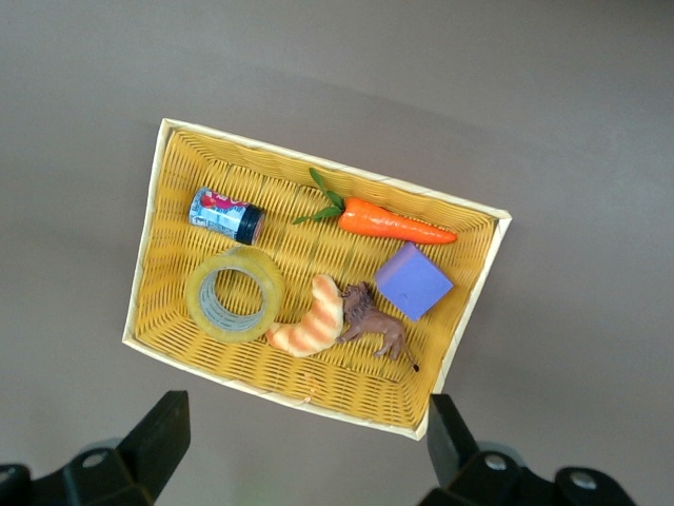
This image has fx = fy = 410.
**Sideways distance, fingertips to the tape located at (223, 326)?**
12.8 centimeters left

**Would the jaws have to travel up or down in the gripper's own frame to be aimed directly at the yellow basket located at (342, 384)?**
Down

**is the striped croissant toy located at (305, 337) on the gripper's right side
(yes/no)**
No

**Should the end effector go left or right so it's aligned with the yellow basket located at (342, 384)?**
Right

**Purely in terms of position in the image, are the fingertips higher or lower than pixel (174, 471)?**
Higher

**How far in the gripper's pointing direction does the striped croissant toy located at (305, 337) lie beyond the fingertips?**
Roughly 33.3 centimeters

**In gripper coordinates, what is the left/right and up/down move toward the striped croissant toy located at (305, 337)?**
2.8 centimeters left; 8.2 centimeters down

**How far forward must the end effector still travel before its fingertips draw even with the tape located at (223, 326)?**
Roughly 33.2 centimeters

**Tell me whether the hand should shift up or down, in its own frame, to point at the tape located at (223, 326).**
Down

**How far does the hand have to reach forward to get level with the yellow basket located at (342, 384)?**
Roughly 34.7 centimeters

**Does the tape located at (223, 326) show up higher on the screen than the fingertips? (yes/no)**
Yes

